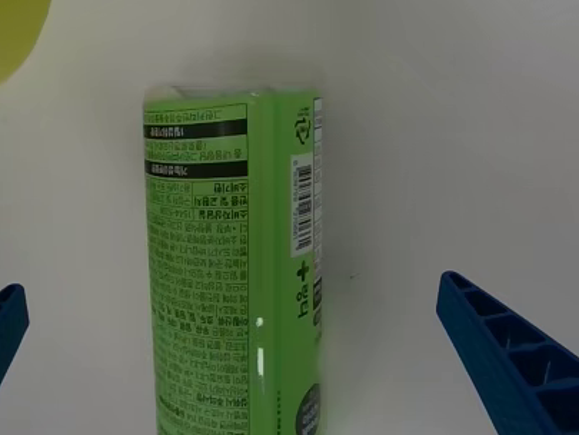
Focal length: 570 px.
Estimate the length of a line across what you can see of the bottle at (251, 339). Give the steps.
True span ≈ 5.8 cm
Opposite edges: (153, 339), (319, 339)
Span in the image = 319 − 153 = 166 px
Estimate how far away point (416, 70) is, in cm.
20.2
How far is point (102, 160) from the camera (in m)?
0.28
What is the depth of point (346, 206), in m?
0.22
